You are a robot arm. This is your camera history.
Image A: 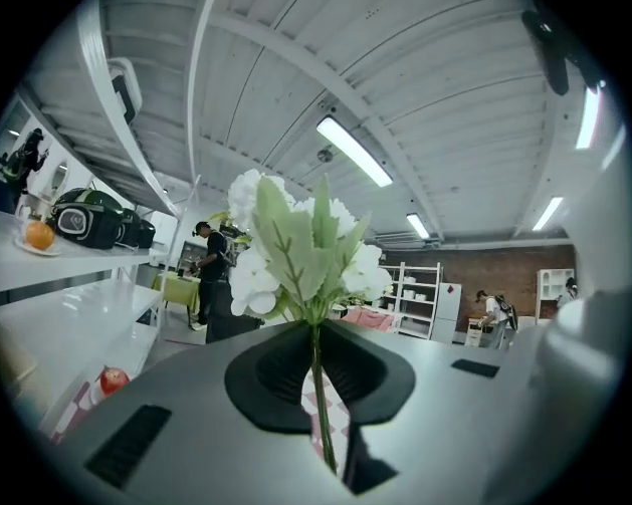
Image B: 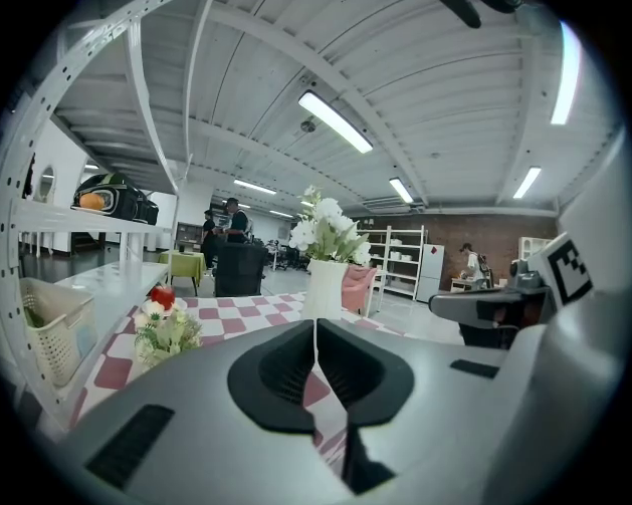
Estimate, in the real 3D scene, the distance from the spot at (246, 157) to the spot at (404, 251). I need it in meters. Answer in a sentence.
The distance separating the spot at (246, 157) and the spot at (404, 251) is roughly 4.93 m.
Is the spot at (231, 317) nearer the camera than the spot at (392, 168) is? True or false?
true
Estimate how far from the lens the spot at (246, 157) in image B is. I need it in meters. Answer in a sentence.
The camera is separated from the spot at (246, 157) in image B by 2.89 m.
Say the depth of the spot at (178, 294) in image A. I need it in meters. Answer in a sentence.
The camera sees the spot at (178, 294) in image A at a depth of 1.67 m.
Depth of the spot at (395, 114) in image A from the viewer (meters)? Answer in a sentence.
The spot at (395, 114) in image A lies at roughly 1.14 m from the camera.
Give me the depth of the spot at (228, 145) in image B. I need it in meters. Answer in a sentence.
The estimated depth of the spot at (228, 145) in image B from the camera is 2.41 m.
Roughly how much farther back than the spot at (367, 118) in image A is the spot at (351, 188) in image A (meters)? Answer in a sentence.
The depth of the spot at (351, 188) in image A minus the depth of the spot at (367, 118) in image A comes out to 1.58 m.
